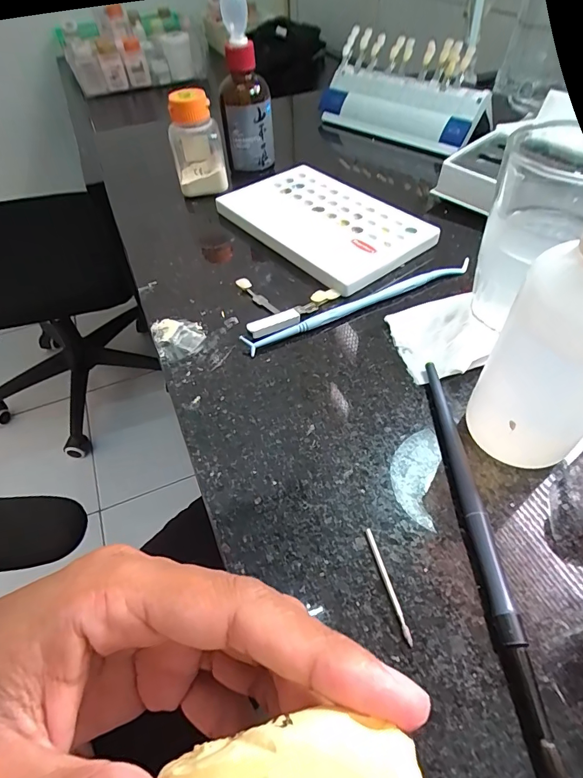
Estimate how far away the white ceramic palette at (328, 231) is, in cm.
31.8
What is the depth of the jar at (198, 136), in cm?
35.1
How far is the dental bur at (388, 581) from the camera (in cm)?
15.8
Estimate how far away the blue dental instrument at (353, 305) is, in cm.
25.9
